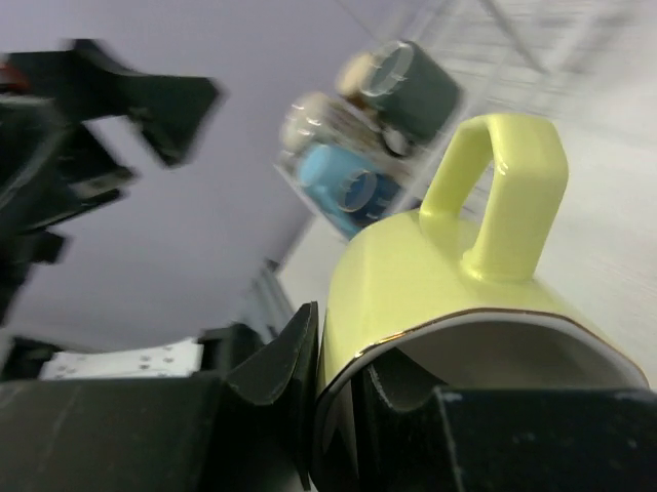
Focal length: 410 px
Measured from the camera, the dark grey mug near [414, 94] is 17.5 inches away.
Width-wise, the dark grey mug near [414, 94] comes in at 4.3 inches.
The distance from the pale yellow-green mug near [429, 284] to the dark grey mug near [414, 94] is 15.7 inches.
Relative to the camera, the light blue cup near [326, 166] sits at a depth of 17.5 inches.
